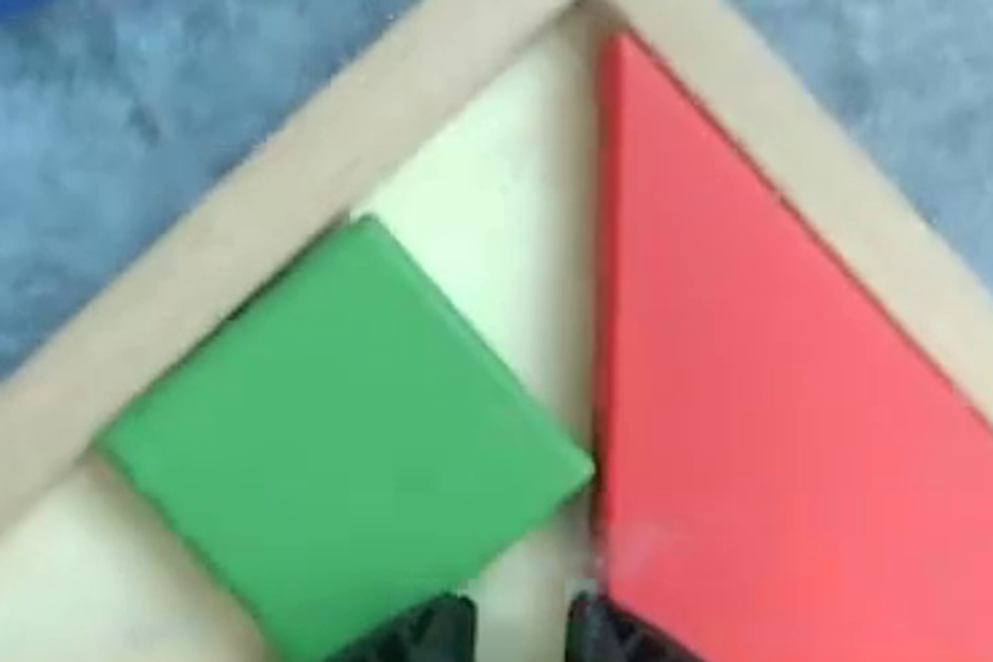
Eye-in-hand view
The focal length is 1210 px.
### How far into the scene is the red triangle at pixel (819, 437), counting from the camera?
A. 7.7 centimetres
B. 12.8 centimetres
B.

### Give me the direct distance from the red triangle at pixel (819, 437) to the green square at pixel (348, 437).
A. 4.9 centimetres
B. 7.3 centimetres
A.

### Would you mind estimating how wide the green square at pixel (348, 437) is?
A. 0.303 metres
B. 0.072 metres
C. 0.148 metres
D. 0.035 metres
D.

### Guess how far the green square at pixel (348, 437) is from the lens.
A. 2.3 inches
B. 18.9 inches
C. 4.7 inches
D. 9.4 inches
C.

